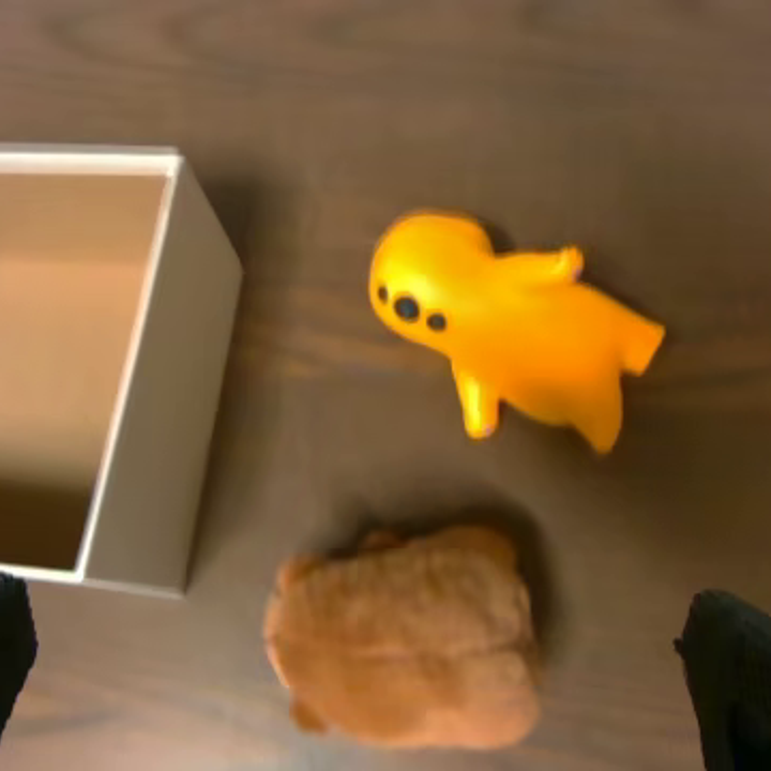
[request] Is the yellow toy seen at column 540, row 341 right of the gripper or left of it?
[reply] I'm going with right.
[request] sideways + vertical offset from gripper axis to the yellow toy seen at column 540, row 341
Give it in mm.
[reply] Move 80mm to the right and 37mm down.
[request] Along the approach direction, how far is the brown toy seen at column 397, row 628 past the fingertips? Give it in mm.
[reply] Around 114mm forward.
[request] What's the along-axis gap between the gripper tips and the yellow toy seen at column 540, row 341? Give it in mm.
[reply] 208mm ahead.
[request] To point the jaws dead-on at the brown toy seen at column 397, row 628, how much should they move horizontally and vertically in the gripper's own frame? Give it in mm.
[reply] Move 15mm to the right and 108mm down.
